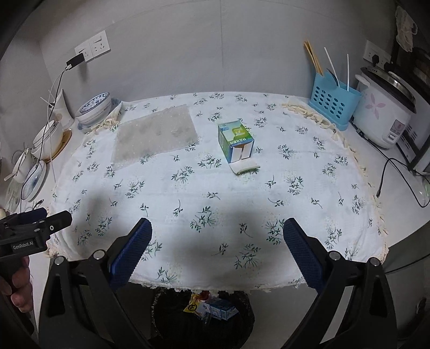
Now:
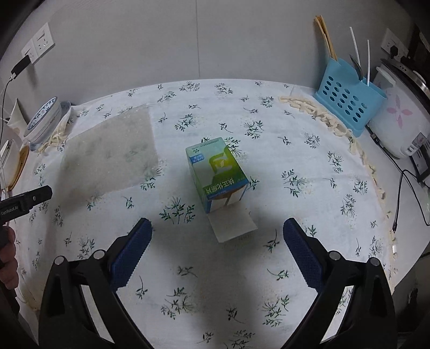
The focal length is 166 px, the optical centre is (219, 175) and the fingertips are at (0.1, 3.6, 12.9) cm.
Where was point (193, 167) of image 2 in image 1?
[222, 133]
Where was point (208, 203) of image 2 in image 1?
[230, 153]
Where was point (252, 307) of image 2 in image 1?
[258, 224]
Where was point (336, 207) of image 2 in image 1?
[318, 169]
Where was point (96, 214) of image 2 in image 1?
[148, 166]
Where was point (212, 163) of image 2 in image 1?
[233, 131]
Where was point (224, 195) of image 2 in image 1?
[240, 145]
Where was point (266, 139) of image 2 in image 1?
[268, 128]
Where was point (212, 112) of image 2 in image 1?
[233, 112]
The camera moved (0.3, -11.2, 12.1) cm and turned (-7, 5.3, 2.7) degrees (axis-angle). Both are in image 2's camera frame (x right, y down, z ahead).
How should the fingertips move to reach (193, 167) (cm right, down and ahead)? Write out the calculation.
Same point in image 1: (222, 133)
Lens distortion: small
Corrected for the turn = (222, 133) rotated by (7, -5.3, -2.7) degrees = (204, 111)
Disparity in y = 111 − 167 = -56 px
Pixels from centre = 111 − 175 = -64 px
Depth = (focal length × move down − pixels from centre × move ahead) / disparity = (166 × (-11.2) − (-64) × 12.1) / (-56) = (-1859.2 − (-774.4)) / (-56) = -1084.8 / (-56) = 19.4 cm
Right of the camera = (x − centre x) × depth / focal length = (193 − 219) × 19.4 / 166 = -3.0 cm
Down from the camera = (y − centre y) × depth / focal length = (167 − 175) × 19.4 / 166 = -0.9 cm
Offset = (right, down, depth) − fingertips = (-3.0, -0.9, 19.4) − (0.1, 3.6, 12.9) = (-3.1, -4.5, 6.5) cm
Would the fingertips close on that exact spot? no
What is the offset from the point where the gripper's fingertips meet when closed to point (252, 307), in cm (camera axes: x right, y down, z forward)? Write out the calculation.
Same point in image 1: (258, 224)
Lens distortion: too large to triangulate
Depth ≈ 14.8 cm
Right of the camera ≈ 4.0 cm
Down from the camera ≈ 15.8 cm
Offset = (right, down, depth) − fingertips = (4.0, 15.8, 14.8) − (0.1, 3.6, 12.9) = (3.9, 12.2, 1.9) cm
Would the fingertips close on that exact spot? no
